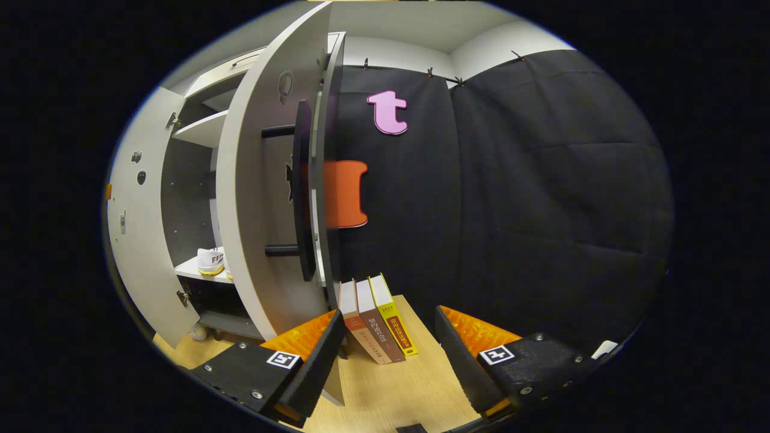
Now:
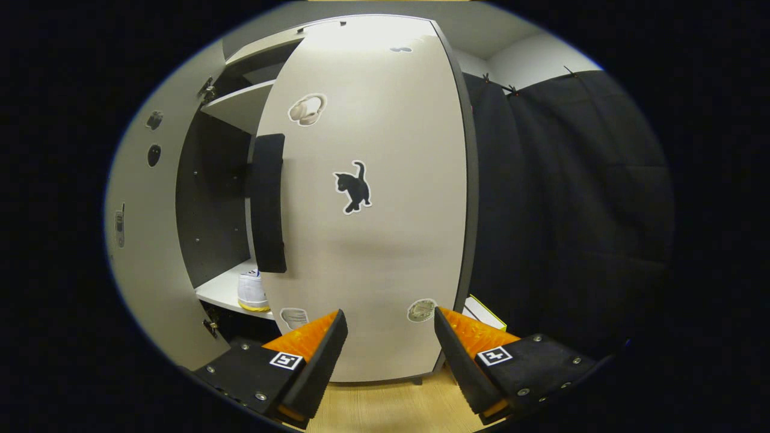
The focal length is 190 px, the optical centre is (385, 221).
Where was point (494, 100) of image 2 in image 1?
[434, 93]
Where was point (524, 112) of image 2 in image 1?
[467, 101]
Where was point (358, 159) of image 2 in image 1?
hidden
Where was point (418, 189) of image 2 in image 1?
hidden
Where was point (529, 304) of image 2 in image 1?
[479, 293]
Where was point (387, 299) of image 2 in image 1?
hidden
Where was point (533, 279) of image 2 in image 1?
[479, 267]
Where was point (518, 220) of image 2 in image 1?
[456, 208]
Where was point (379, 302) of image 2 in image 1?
hidden
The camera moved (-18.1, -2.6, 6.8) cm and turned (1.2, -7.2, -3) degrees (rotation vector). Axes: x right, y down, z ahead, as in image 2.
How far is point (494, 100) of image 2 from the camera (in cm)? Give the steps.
Same point in image 1: (434, 93)
Lens distortion: too large to triangulate
Depth by eye ~ 71.1 cm
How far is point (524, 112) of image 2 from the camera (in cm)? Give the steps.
Same point in image 1: (467, 101)
Lens distortion: too large to triangulate
Depth by eye ~ 65.8 cm
